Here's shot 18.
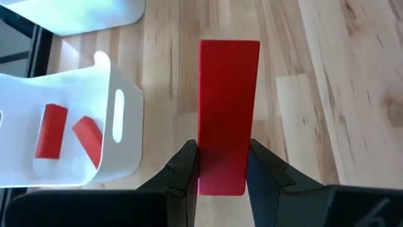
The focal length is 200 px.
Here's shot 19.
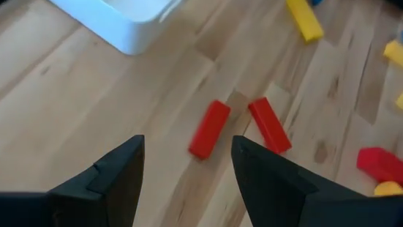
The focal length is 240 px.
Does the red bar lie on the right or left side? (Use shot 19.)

Right.

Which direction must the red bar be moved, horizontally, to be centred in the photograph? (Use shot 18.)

Right.

